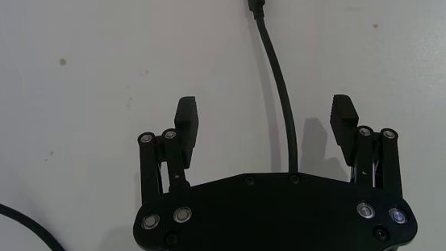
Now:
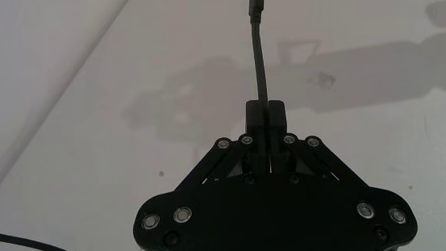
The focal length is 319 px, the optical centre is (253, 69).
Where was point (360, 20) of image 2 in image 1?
out of view
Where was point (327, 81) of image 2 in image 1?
out of view
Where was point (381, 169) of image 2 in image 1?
[339, 10]
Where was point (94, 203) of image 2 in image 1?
out of view
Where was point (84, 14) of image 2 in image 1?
out of view
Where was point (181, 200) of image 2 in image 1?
on the gripper
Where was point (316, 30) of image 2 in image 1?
out of view
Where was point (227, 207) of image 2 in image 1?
on the gripper
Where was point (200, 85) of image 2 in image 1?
out of view
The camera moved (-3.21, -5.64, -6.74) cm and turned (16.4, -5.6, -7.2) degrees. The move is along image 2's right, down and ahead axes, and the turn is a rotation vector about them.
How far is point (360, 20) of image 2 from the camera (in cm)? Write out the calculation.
In image 1: out of view, so can't triangulate
Estimated depth ≈ 36.8 cm
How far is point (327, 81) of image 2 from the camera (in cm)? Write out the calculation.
In image 1: out of view, so can't triangulate
Estimated depth ≈ 32.4 cm
